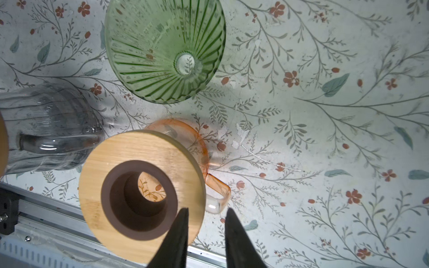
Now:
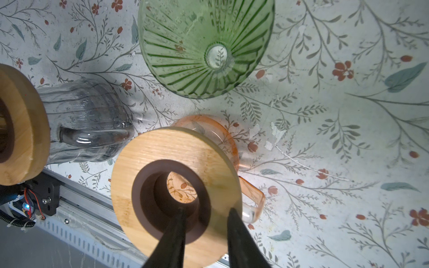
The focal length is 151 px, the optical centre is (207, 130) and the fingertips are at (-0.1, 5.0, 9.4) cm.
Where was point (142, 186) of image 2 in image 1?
[111, 188]
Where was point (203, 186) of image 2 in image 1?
[170, 182]
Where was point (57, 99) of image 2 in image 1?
[16, 105]
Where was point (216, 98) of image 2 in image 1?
[186, 102]
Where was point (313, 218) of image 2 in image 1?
[275, 206]
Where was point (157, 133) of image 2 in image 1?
[125, 136]
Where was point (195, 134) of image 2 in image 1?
[160, 135]
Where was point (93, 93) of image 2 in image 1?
[58, 98]
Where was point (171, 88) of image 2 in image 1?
[138, 94]
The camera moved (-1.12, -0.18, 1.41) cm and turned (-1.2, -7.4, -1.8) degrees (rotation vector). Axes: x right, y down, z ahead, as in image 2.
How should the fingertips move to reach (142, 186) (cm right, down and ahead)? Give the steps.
Same point in image 1: (111, 188)
Lens distortion: small
With the camera's turn undone = (111, 188) rotated by (1.2, 7.4, 1.8) degrees = (135, 178)
Parallax in y = 178 - 186 = -8 px, too small to triangulate
Depth by eye ≈ 11.0 cm
Right of the camera ≈ -4.7 cm
Down from the camera ≈ 3.8 cm
From the fingertips = (right, down, depth) - fingertips = (-4.7, 3.8, 11.0) - (-0.1, 5.0, 9.4) = (-4.6, -1.2, 1.6) cm
Would closing now pinch that exact spot? no
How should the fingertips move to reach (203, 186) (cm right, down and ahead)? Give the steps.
Same point in image 1: (170, 182)
Lens distortion: small
With the camera's turn undone = (170, 182) rotated by (1.2, 7.4, 1.8) degrees = (189, 176)
Parallax in x = 189 - 203 = -14 px
Pixels from centre = 189 - 207 = -18 px
Depth = (focal length * move right - pixels from centre * move ahead) / parallax = (151 * (-1.12) - (-18) * 1.41) / (-14) = (-169.12 - (-25.38)) / (-14) = -143.74 / (-14) = 10.3 cm
Right of the camera ≈ -0.2 cm
Down from the camera ≈ 3.6 cm
From the fingertips = (right, down, depth) - fingertips = (-0.2, 3.6, 10.3) - (-0.1, 5.0, 9.4) = (-0.1, -1.4, 0.9) cm
Would closing now pinch that exact spot? maybe
